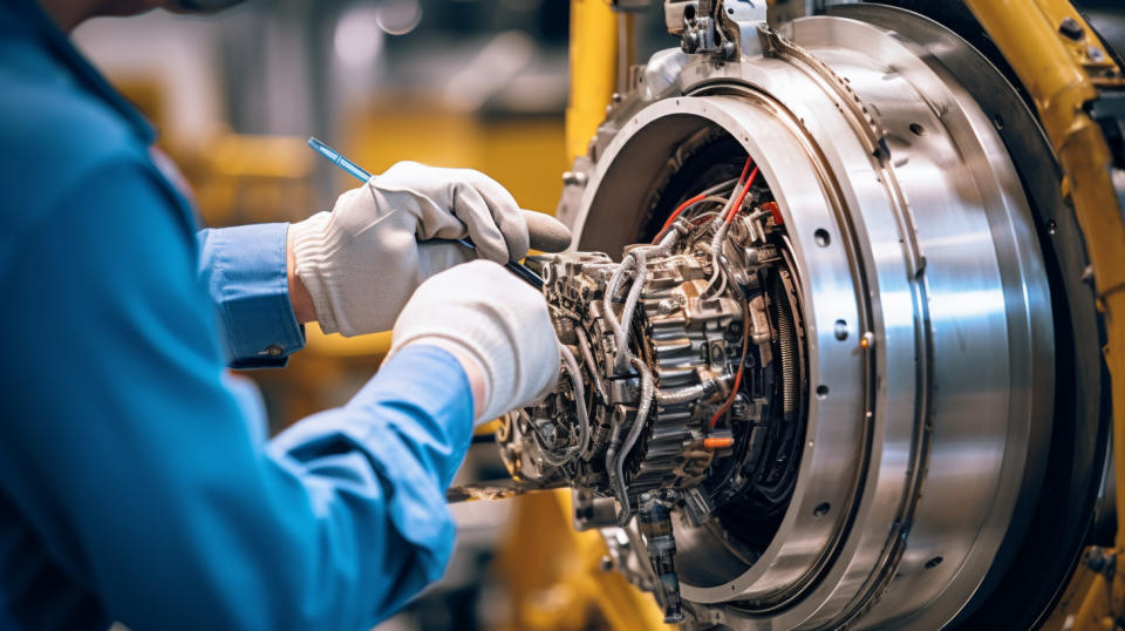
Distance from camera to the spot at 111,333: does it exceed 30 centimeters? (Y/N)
Y
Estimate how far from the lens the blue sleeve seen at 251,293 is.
114.2 centimeters
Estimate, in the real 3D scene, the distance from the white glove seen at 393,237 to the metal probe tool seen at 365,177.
6.3 centimeters
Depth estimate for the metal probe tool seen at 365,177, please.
111.5 centimeters
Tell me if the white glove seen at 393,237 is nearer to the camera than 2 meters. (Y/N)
Y
